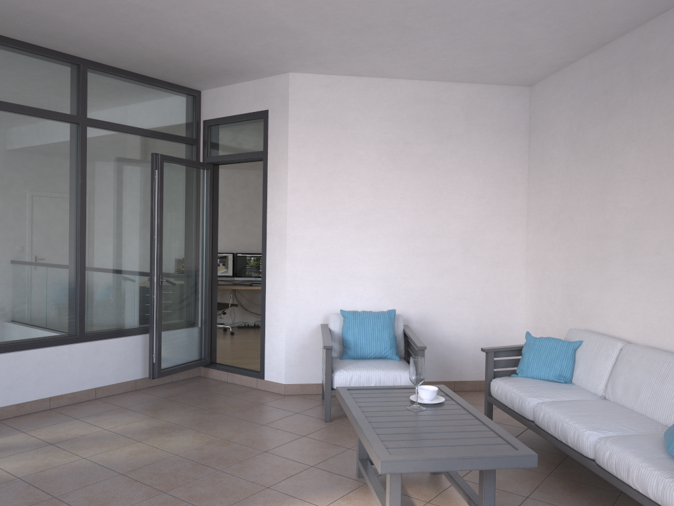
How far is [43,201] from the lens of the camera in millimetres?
4695

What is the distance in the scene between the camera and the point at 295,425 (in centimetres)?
442

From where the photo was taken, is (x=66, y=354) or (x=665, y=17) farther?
(x=66, y=354)

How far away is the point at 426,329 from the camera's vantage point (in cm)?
546

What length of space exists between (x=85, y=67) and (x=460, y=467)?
172 inches

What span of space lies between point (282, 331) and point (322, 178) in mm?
1432

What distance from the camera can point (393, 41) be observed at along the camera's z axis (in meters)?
4.37

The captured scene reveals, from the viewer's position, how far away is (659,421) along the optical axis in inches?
130

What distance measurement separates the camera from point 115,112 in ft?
17.0

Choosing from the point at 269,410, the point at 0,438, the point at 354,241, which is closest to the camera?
the point at 0,438

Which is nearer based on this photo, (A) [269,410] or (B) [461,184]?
(A) [269,410]

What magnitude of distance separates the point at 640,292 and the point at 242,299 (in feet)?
23.3

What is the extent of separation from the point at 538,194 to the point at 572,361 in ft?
5.81

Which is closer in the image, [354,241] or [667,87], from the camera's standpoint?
[667,87]

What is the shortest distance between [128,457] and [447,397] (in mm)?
2041

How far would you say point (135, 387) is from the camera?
17.6 feet

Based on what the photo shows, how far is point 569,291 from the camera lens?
483 centimetres

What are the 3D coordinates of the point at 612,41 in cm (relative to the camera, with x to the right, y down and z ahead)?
(203, -155, 430)

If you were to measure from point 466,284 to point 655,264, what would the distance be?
1913 millimetres

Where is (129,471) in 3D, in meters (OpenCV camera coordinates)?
(-1.24, 1.30, 3.49)

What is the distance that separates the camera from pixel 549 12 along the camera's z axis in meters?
3.78

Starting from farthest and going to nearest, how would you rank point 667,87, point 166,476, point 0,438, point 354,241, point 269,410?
1. point 354,241
2. point 269,410
3. point 0,438
4. point 667,87
5. point 166,476

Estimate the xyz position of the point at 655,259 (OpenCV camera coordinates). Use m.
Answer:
(2.08, 0.05, 3.80)
